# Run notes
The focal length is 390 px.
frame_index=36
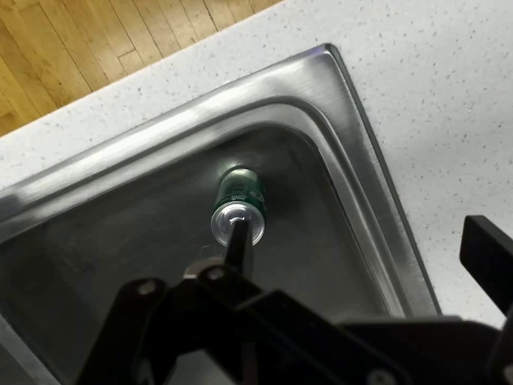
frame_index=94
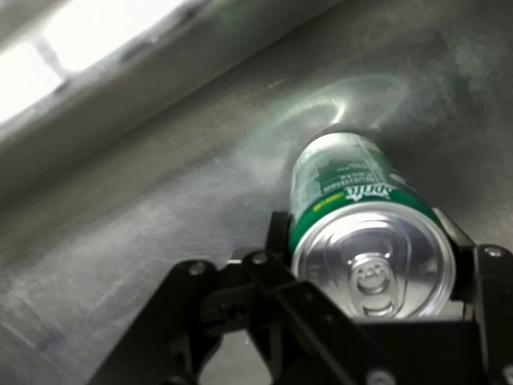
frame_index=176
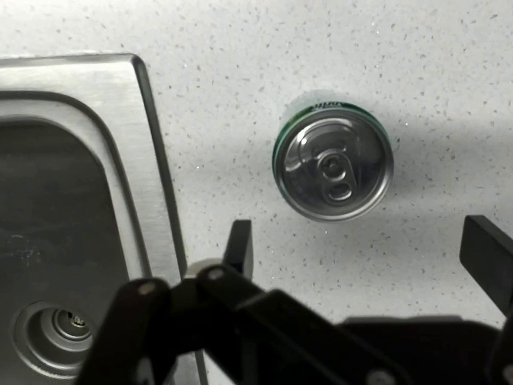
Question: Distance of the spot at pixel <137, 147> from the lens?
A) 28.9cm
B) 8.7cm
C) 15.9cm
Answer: A) 28.9cm

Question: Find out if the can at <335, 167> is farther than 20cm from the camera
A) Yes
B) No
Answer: A) Yes

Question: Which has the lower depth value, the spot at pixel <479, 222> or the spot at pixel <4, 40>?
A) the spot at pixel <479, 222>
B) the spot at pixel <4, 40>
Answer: A) the spot at pixel <479, 222>

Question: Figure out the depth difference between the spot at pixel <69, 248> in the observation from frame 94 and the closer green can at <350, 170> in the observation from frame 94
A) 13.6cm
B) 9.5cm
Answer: B) 9.5cm

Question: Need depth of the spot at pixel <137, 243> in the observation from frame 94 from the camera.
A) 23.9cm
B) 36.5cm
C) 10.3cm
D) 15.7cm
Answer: A) 23.9cm

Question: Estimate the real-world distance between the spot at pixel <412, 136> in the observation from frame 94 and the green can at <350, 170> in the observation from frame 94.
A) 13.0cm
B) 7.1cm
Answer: B) 7.1cm

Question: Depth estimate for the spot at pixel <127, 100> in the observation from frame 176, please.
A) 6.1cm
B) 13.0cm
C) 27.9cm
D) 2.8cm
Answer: C) 27.9cm

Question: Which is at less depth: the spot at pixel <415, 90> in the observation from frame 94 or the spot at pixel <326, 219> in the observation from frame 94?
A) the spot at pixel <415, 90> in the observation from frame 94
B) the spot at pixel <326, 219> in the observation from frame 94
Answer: B) the spot at pixel <326, 219> in the observation from frame 94

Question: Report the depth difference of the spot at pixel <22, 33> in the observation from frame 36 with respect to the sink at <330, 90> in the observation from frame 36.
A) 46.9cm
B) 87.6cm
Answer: B) 87.6cm

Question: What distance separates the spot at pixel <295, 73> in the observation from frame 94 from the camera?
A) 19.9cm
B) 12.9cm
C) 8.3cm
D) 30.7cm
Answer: A) 19.9cm

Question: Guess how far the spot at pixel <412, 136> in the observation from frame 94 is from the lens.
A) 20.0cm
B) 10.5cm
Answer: A) 20.0cm

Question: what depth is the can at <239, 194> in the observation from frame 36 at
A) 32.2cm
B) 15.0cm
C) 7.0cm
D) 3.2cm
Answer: A) 32.2cm

